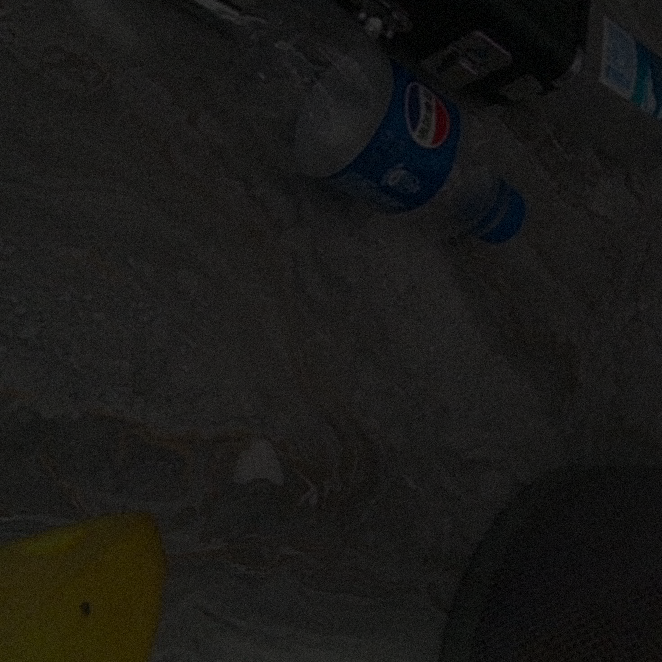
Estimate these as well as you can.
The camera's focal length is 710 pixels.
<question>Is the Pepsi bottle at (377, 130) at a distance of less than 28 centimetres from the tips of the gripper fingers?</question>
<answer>yes</answer>
